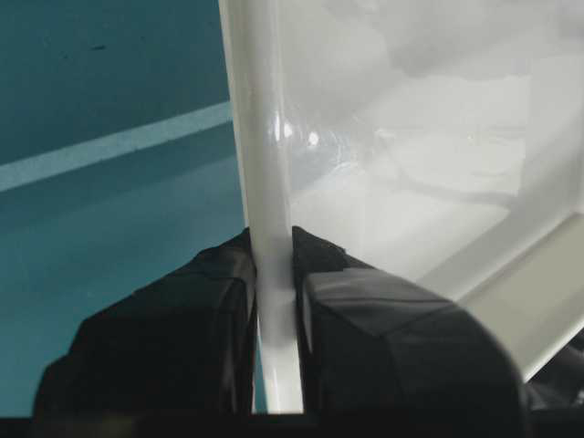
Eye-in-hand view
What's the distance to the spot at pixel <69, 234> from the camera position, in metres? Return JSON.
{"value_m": 0.270}
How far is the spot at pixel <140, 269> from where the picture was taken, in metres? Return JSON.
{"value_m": 0.294}
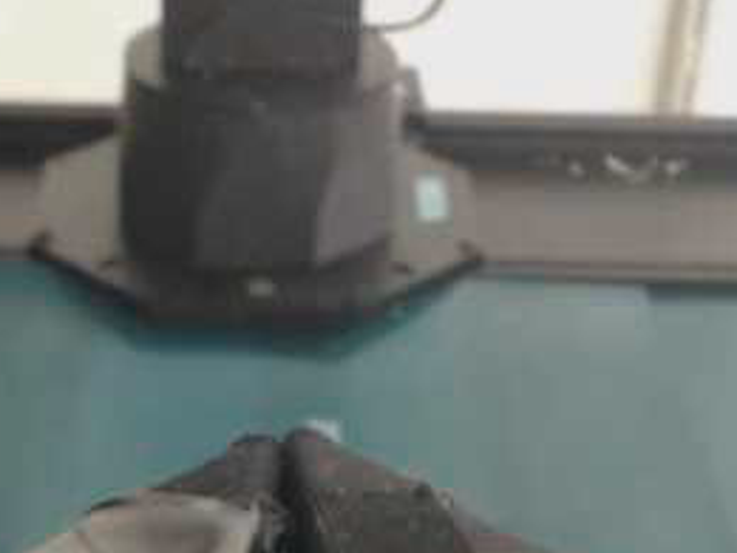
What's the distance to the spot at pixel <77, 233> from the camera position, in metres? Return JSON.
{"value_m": 0.683}
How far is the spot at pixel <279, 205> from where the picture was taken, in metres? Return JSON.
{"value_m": 0.641}
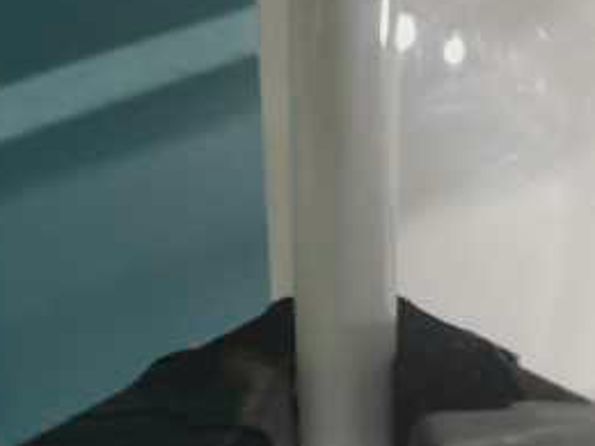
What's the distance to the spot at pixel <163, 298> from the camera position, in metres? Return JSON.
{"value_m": 0.342}
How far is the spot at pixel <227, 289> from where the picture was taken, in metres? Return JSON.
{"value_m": 0.353}
